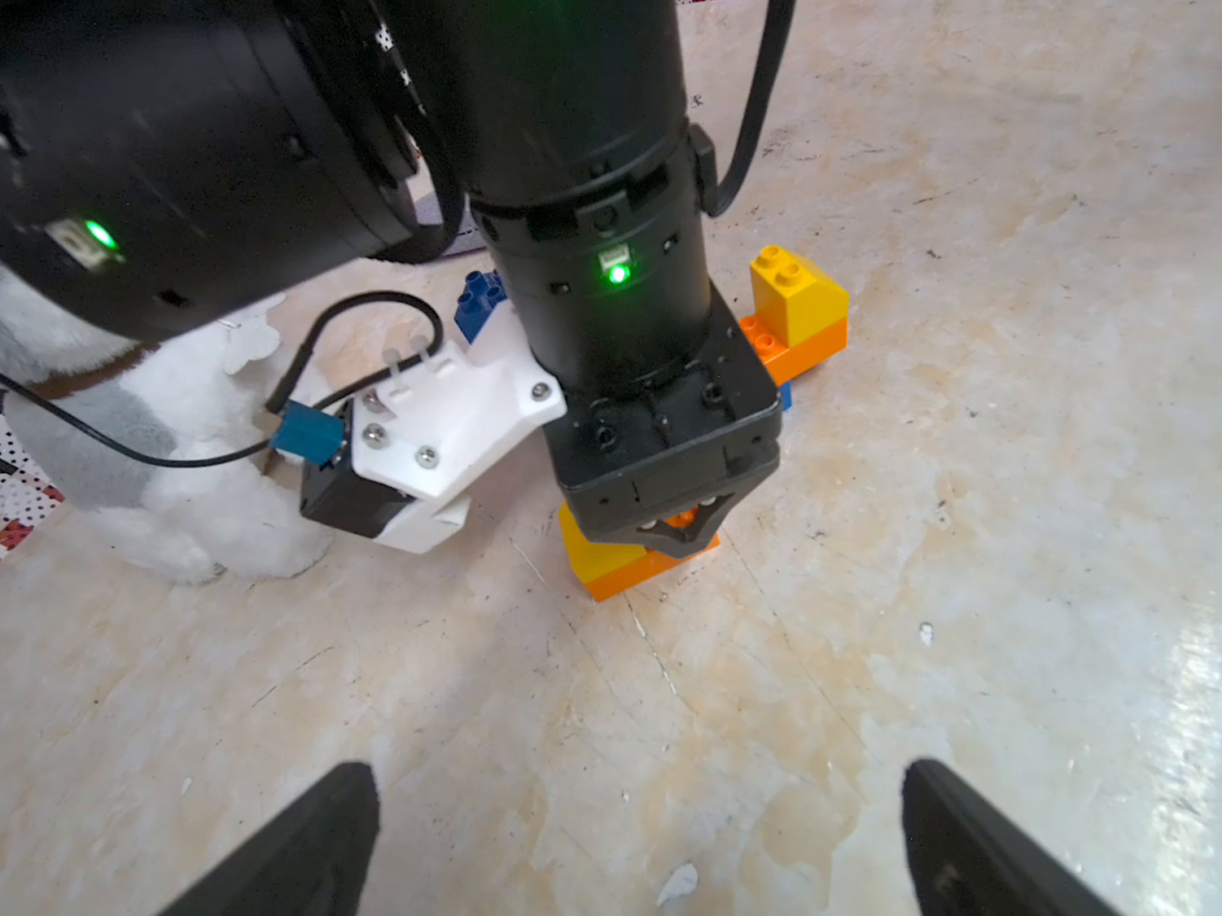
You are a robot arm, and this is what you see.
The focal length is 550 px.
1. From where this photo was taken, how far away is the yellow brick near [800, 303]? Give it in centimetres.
I'd say 24.2 centimetres.
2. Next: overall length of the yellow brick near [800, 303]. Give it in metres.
Roughly 0.044 metres at its longest.
